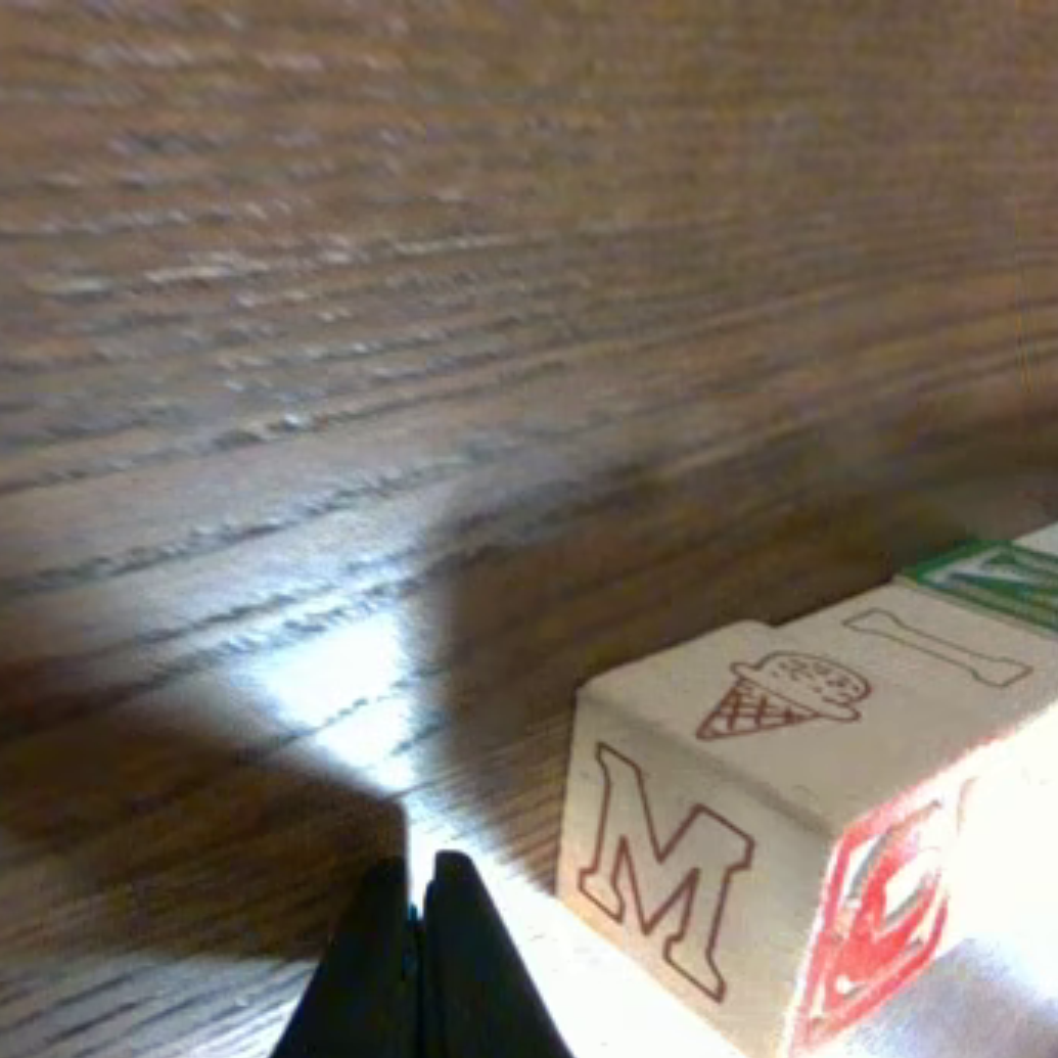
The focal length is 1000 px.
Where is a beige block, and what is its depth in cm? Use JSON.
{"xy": [771, 768], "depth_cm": 9.1}
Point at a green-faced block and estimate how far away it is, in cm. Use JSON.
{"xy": [1050, 593], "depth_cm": 13.9}
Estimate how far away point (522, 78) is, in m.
0.075
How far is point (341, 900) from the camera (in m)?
0.093
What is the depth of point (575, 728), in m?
0.105
